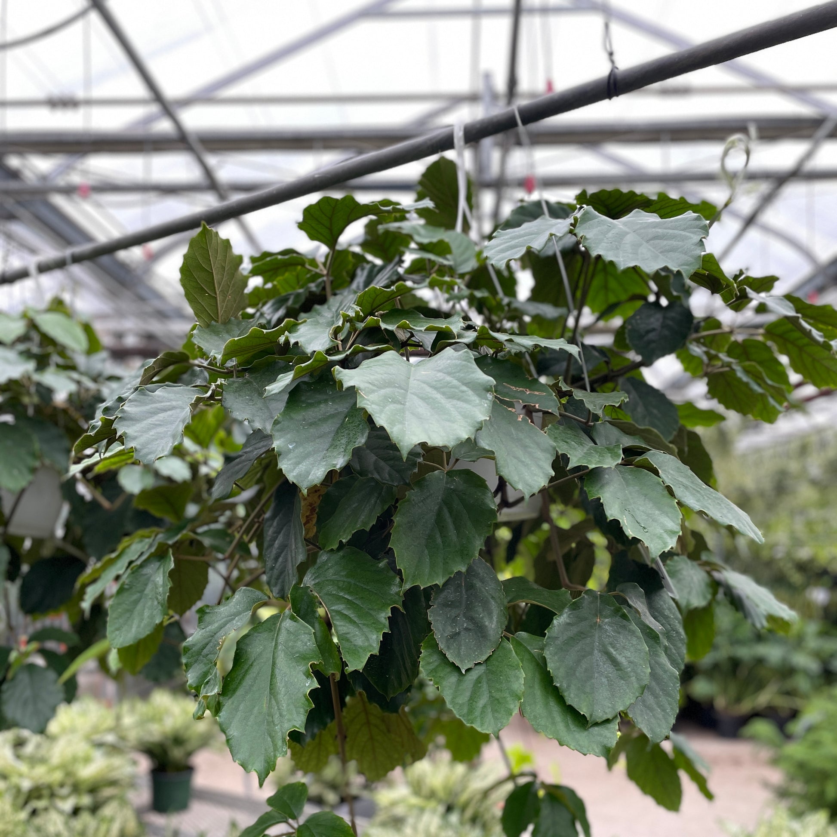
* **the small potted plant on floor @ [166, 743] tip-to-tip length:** 40 cm
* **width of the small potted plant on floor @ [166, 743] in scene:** 28 cm
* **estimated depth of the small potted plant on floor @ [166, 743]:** 345 cm
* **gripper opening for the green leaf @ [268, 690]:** 8 cm
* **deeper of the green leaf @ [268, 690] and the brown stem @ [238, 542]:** the brown stem
